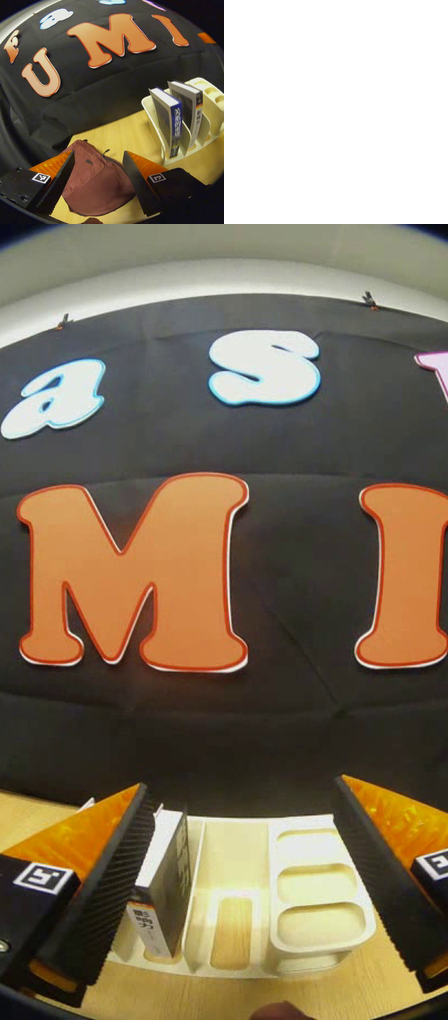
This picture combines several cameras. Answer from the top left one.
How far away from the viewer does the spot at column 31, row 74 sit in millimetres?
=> 396
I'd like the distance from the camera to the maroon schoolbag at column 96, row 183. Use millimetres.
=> 235
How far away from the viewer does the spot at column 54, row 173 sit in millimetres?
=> 72
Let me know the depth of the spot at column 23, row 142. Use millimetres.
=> 541
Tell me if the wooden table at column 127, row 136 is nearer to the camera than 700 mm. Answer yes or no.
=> Yes.
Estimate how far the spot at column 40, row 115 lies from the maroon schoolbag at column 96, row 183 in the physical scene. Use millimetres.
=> 610
